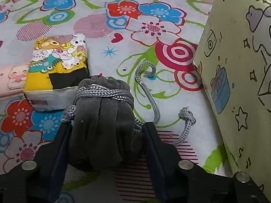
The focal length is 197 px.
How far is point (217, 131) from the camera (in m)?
0.129
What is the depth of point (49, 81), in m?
0.142
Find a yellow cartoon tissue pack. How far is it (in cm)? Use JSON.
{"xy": [57, 67], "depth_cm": 15.3}
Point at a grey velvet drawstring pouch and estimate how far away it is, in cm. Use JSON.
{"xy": [104, 109], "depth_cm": 10.9}
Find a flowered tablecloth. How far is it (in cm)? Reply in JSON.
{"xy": [140, 13], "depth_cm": 26.6}
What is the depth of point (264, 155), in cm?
6.7
